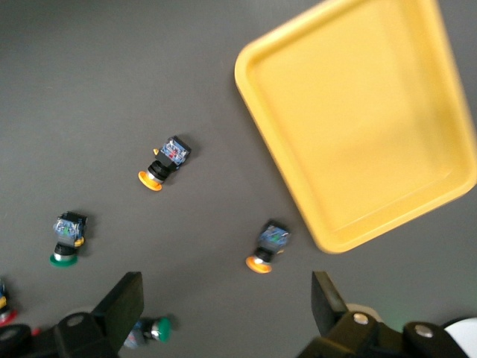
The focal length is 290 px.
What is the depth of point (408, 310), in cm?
51.7
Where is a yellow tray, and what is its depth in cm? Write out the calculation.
Position in the image: (350, 89)
Opposite edges: (272, 157), (455, 68)
Span in pixels = sqrt((455 - 272)**2 + (157 - 68)**2) = 203 px
Physical span ~ 27.0 cm
Depth = focal length * physical span / span in pixels = 290 * 27.0 / 203 = 38.6 cm
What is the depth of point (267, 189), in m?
0.444
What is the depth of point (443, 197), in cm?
42.8
